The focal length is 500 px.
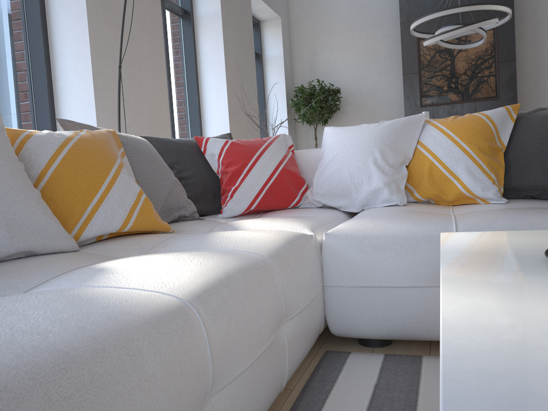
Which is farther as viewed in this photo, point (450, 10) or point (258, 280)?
point (450, 10)

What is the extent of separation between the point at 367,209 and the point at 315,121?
5.51 metres

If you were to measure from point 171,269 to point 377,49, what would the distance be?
736 centimetres

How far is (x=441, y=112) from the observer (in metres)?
7.15

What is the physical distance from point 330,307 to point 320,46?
696 cm

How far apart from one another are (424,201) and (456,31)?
350 cm

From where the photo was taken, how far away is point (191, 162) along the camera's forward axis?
238 centimetres

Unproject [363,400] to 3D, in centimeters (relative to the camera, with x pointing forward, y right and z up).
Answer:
(127, 23, -50)

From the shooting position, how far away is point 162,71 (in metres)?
4.27

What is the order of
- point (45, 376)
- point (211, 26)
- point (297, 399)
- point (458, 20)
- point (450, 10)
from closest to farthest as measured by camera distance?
point (45, 376)
point (297, 399)
point (450, 10)
point (211, 26)
point (458, 20)

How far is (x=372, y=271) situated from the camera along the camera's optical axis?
1561mm

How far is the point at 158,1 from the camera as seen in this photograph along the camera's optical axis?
14.0 feet

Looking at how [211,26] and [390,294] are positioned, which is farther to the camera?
[211,26]

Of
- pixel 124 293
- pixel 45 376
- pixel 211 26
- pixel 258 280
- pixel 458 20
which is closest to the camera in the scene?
pixel 45 376

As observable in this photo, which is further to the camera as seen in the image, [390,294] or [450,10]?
[450,10]

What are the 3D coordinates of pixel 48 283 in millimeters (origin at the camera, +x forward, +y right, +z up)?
(997, -452, -157)

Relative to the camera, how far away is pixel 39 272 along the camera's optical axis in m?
1.10

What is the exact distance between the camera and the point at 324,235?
1.63 m

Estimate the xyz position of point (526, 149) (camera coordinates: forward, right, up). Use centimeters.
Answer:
(200, 101, 23)

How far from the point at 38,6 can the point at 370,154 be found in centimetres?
265

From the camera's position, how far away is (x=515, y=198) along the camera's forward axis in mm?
2015

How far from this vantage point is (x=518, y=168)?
2.00 m

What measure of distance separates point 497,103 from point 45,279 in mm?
7039
